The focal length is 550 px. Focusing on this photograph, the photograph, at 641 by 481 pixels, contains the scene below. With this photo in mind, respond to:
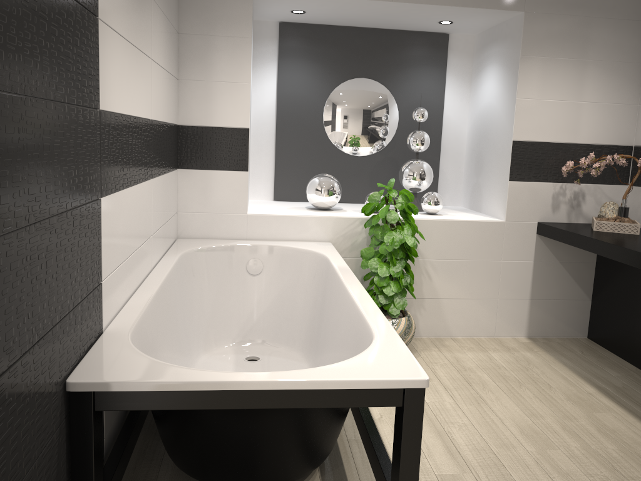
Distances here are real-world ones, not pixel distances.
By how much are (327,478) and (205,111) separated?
7.54 ft

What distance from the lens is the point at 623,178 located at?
12.9 feet

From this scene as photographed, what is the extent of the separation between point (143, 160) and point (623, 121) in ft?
10.6

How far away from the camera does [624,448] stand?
2.56 m

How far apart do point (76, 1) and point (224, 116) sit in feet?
6.66

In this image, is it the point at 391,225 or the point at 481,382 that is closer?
the point at 481,382

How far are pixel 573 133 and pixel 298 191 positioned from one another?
207cm

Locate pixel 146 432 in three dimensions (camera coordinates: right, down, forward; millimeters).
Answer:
(-791, 953, 2517)

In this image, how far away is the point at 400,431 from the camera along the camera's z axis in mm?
1633

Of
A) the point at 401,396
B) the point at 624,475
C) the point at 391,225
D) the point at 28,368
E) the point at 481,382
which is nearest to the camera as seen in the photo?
the point at 28,368

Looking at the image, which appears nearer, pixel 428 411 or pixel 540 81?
pixel 428 411

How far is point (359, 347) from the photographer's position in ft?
7.05

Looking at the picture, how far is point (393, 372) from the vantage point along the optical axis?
1624mm

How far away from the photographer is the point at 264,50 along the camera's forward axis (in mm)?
4331

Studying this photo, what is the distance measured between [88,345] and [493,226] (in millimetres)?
2909

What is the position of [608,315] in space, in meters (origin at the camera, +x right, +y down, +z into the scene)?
(1.99, 0.64, 3.84)

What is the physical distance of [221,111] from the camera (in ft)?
11.6

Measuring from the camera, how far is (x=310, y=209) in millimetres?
4037

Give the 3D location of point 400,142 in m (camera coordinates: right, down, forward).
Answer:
(0.65, -0.65, 4.53)

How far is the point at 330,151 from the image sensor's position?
4.48m

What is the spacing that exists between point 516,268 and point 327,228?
138 cm

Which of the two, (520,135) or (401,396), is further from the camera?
(520,135)

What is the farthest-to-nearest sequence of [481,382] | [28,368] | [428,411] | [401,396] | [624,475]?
[481,382], [428,411], [624,475], [401,396], [28,368]
